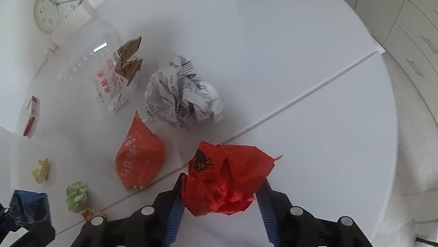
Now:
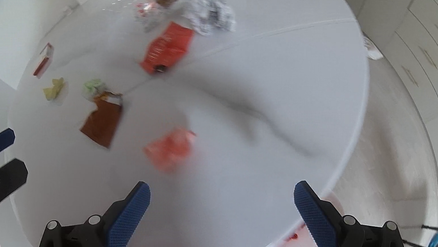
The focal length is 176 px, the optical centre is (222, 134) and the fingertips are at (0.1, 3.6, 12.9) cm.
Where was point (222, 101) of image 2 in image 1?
[219, 238]
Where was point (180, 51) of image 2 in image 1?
[155, 164]
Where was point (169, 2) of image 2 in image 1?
[132, 73]
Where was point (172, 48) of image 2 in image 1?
[143, 161]
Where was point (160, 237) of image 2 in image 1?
out of view
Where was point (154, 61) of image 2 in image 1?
[126, 181]
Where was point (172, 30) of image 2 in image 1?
[138, 136]
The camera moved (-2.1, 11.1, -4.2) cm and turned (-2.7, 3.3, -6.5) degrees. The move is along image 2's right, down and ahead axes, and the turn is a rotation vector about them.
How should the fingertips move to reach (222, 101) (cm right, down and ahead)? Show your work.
Same point in image 1: (219, 238)
Lens distortion: too large to triangulate
Estimated depth ≈ 17.3 cm
Right of the camera = (x - centre x) * depth / focal length = (222 - 222) * 17.3 / 176 = 0.0 cm
Down from the camera = (y - centre y) * depth / focal length = (101 - 134) * 17.3 / 176 = -3.2 cm
Offset = (right, down, depth) - fingertips = (0.0, -3.2, 17.3) - (0.1, 3.6, 12.9) = (-0.1, -6.8, 4.4) cm
Would closing now pinch that exact spot? no
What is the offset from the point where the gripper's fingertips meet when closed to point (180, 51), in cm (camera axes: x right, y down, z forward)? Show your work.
Same point in image 1: (155, 164)
Lens distortion: too large to triangulate
Estimated depth ≈ 18.8 cm
Right of the camera ≈ -4.9 cm
Down from the camera ≈ -9.8 cm
Offset = (right, down, depth) - fingertips = (-4.9, -9.8, 18.8) - (0.1, 3.6, 12.9) = (-5.0, -13.4, 5.9) cm
Would closing now pinch that exact spot? no
